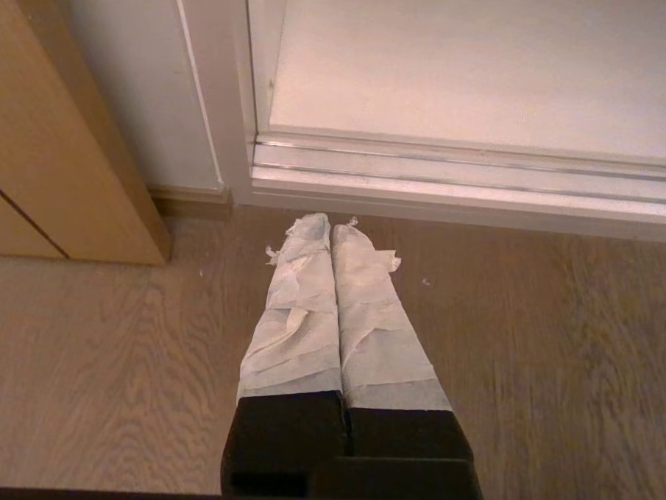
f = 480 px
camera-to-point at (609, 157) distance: 81.9 cm
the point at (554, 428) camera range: 71.3 cm
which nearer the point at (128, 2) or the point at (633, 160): the point at (128, 2)
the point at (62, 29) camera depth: 35.8 cm
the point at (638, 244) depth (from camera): 84.6 cm
